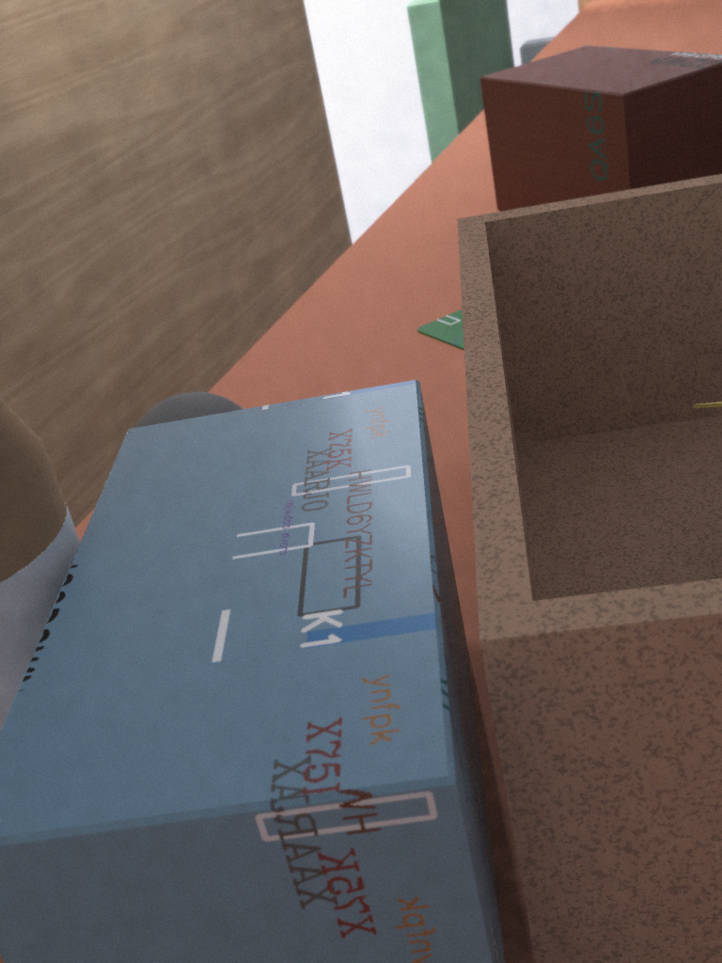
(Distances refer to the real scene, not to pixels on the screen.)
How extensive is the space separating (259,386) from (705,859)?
11.85 inches

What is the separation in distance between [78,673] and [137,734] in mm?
20

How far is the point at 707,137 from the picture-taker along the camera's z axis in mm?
489

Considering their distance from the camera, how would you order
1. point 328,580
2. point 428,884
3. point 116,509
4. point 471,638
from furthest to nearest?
1. point 471,638
2. point 116,509
3. point 328,580
4. point 428,884

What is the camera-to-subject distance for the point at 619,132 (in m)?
0.47

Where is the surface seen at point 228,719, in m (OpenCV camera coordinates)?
(-0.018, 0.033, 0.156)

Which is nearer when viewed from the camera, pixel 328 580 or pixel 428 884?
pixel 428 884

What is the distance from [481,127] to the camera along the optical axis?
75.9cm

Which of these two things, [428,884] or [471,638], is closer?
[428,884]

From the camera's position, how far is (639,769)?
16.5 centimetres

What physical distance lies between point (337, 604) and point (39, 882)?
5.8 cm

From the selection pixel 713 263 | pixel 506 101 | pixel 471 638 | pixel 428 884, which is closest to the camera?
pixel 428 884

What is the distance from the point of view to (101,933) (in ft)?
0.50

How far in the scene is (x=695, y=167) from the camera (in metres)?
0.49

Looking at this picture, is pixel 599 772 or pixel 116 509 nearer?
pixel 599 772

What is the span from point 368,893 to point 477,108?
1678 mm

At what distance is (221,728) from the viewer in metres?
0.15

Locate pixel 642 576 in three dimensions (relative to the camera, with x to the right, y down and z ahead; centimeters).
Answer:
(7.0, 2.4, 28.3)

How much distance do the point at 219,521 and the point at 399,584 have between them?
0.04 m

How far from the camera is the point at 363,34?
309.5cm

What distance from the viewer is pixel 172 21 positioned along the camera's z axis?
1020mm

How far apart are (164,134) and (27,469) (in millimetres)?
877

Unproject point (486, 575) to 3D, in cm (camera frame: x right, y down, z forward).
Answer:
(1.9, 1.4, 16.9)
